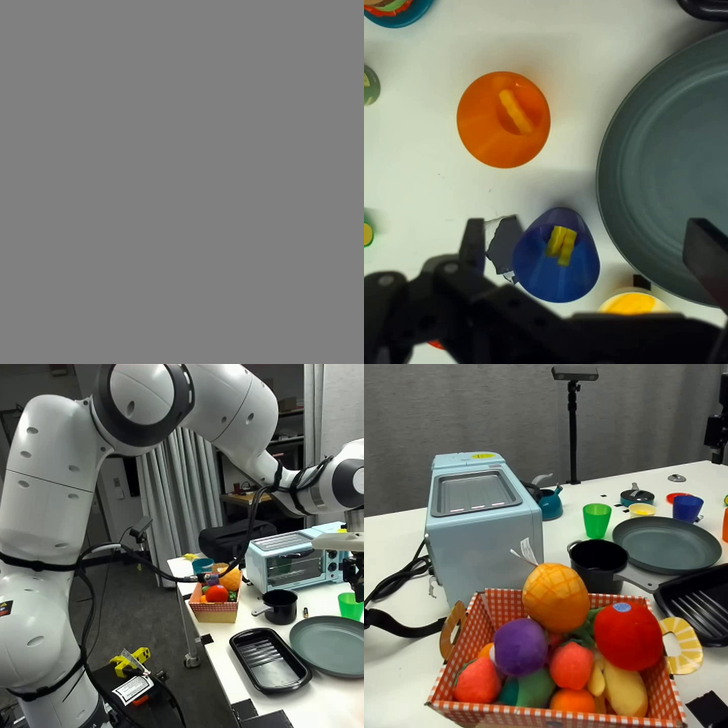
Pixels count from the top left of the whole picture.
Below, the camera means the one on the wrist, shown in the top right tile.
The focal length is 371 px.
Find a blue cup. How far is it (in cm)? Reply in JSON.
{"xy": [557, 279], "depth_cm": 36.1}
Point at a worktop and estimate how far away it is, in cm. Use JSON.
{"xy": [413, 167], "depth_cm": 42.1}
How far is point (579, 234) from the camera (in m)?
0.36
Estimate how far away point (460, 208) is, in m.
0.42
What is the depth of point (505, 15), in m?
0.35
